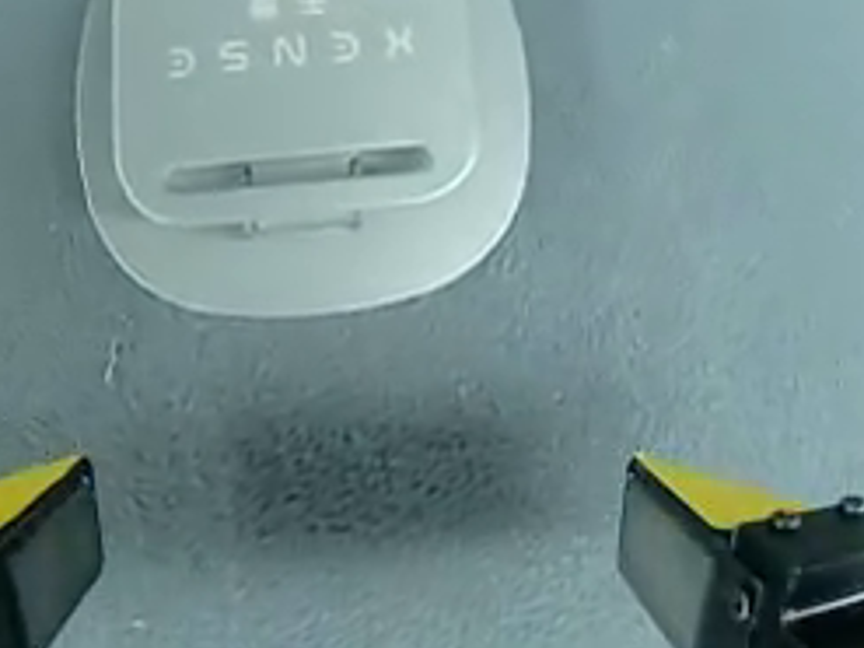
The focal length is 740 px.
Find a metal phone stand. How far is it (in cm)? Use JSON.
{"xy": [299, 75], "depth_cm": 11.6}
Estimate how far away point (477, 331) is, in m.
0.14
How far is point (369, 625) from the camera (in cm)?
12.8
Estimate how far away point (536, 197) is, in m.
0.14
